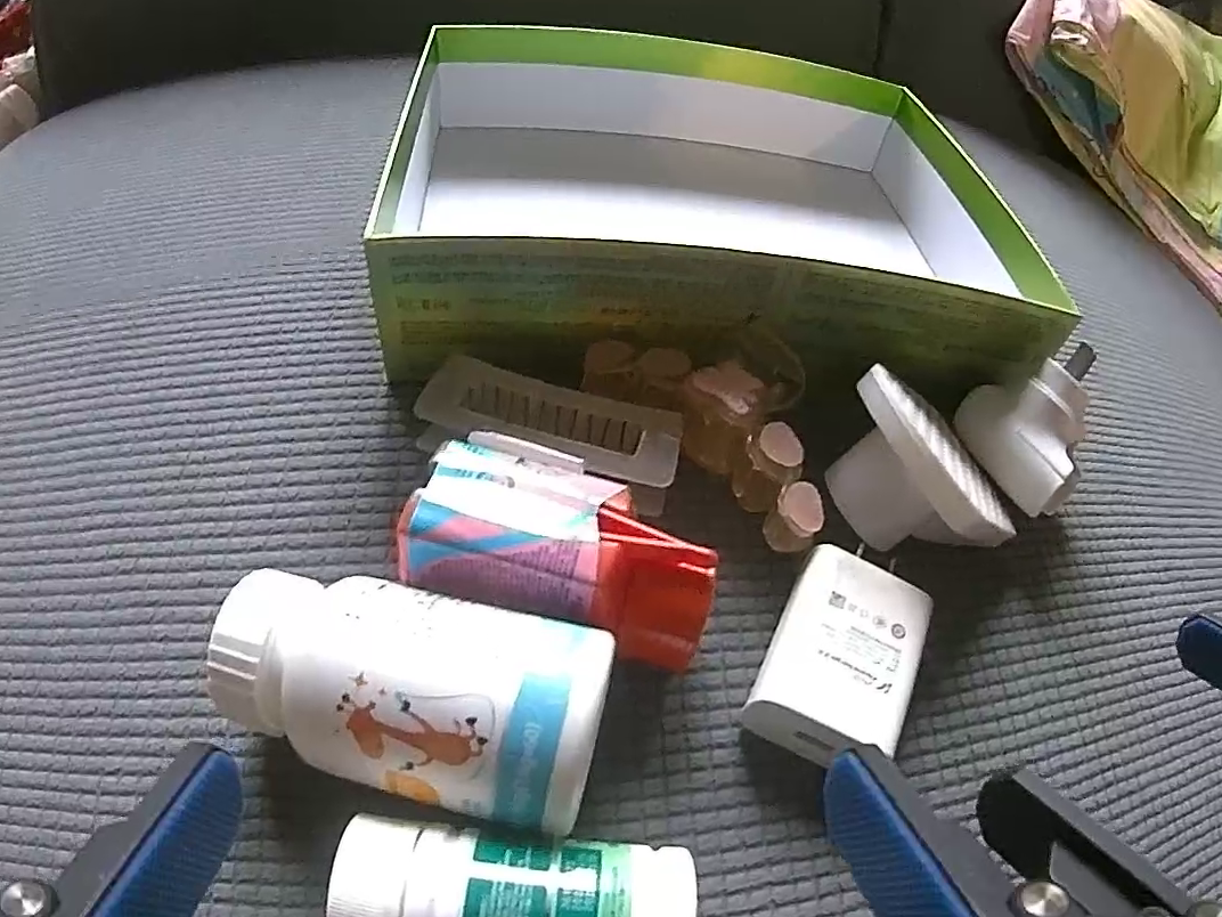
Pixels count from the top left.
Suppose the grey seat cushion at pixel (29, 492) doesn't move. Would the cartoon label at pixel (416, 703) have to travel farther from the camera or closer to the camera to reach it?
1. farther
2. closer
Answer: 1.
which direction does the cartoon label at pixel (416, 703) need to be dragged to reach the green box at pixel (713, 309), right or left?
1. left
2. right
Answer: 2.
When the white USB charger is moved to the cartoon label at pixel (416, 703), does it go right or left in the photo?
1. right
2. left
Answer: 2.
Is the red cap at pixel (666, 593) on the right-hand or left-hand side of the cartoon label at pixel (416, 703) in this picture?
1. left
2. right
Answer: 2.
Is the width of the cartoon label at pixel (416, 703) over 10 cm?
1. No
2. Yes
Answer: 1.
